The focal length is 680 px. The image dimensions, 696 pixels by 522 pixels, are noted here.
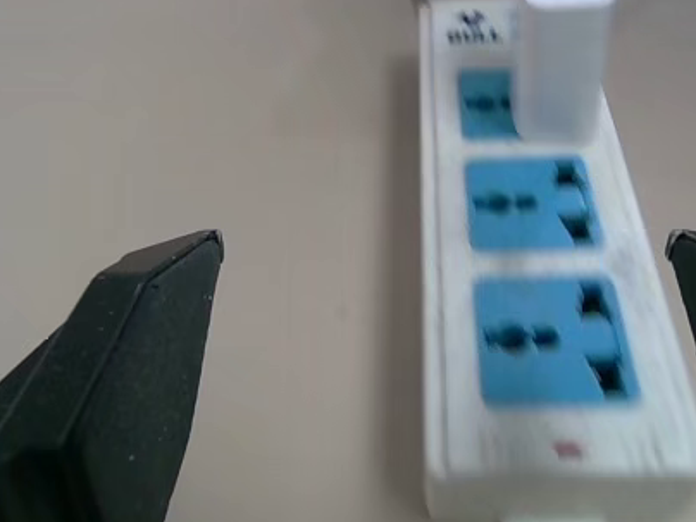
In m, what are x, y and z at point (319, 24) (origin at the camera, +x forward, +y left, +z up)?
(0.281, 0.012, 0.100)

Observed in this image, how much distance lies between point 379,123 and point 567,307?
0.114 metres

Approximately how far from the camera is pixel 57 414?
0.207ft

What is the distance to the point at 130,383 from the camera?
7.2cm

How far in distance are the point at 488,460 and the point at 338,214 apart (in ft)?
0.331

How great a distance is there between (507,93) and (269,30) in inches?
5.06

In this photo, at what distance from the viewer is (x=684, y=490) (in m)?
0.137

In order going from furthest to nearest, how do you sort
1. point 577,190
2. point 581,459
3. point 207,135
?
point 207,135, point 577,190, point 581,459

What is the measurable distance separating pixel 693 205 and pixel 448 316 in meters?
0.101

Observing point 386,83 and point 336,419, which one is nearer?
point 336,419

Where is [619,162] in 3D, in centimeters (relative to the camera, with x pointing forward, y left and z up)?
(17.7, -7.3, 2.6)

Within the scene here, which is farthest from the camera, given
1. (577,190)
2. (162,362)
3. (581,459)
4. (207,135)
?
(207,135)

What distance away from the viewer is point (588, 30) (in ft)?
0.524

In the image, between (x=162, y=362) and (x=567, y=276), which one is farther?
(x=567, y=276)

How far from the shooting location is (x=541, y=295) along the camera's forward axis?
156 mm

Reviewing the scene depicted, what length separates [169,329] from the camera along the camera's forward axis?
0.083m

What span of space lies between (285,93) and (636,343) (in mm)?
163

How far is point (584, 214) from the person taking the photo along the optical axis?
16.9 cm

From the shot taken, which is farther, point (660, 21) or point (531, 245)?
point (660, 21)

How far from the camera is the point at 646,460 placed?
134 mm

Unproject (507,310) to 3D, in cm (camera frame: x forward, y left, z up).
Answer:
(15.5, -3.6, -1.1)

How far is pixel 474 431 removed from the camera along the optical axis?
0.141 meters

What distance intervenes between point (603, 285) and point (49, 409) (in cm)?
12.6
